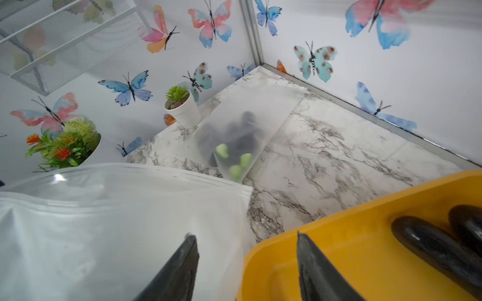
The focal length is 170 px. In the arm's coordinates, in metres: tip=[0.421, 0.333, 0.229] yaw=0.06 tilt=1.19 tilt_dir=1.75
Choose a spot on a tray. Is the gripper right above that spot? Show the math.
Tray: at (339, 234)
Spot straight below the gripper: (283, 283)
Error right in the image ≈ 0.091 m
Error up in the image ≈ 0.052 m
Image right, in the arm's axes = (cos(yaw), sin(yaw)) = (cos(0.06), sin(0.06)) = (0.998, 0.060)
Image up, in the arm's axes = (-sin(yaw), cos(yaw)) = (-0.060, 0.998)
Move = error right · image right + error up · image up = 0.091 · (0.998, 0.060) + 0.052 · (-0.060, 0.998) = (0.088, 0.057) m
Goal = tip + move = (0.421, 0.333) + (0.088, 0.057) = (0.509, 0.390) m
Length of the move = √(0.088² + 0.057²) = 0.105 m
Lined up (within 0.02 m)? 0.105 ≥ 0.02, so no
